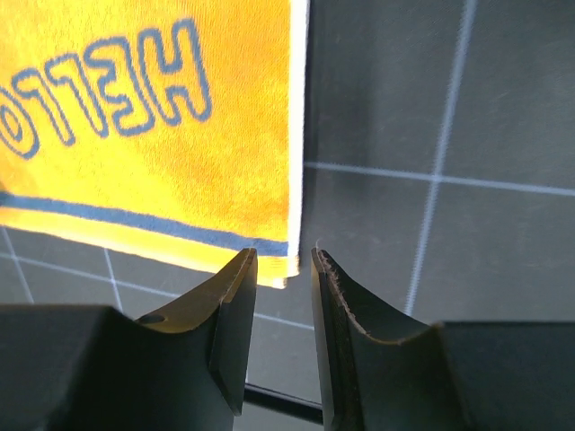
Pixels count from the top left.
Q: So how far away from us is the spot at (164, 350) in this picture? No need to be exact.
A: ~5 centimeters
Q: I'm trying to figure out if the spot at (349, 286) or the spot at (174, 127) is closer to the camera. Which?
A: the spot at (349, 286)
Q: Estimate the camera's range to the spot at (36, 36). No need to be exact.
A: ~19 centimeters
